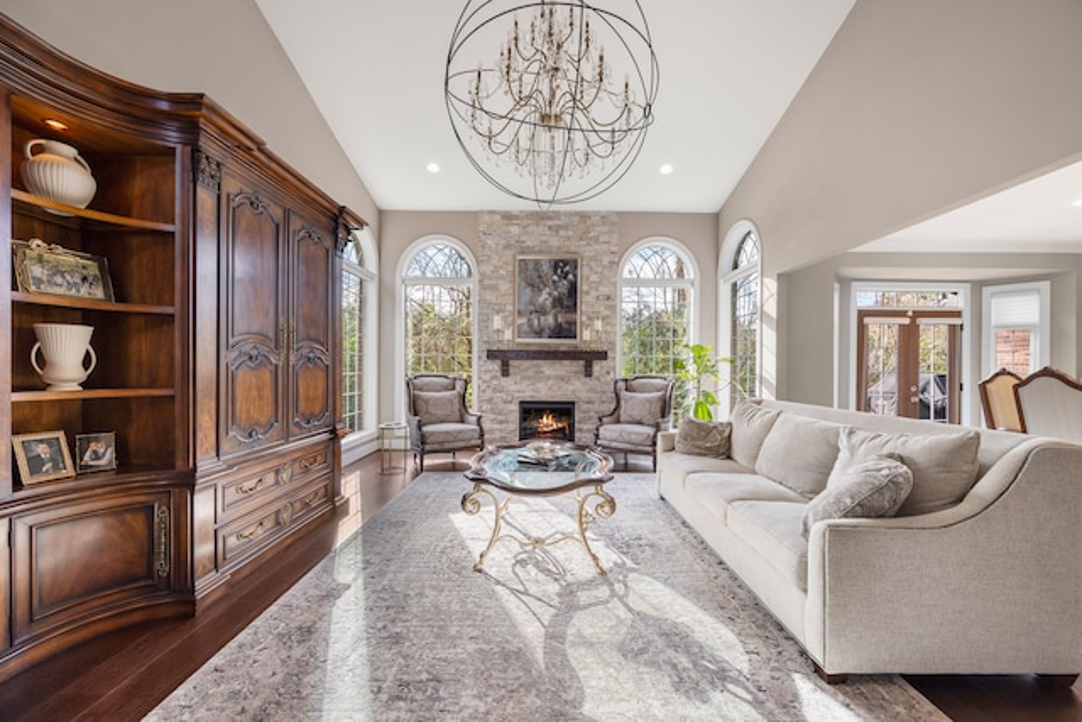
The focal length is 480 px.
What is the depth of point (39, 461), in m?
2.088
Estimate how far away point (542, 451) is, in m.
3.653
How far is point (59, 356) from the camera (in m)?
2.117
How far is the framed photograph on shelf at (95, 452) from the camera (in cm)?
230.3
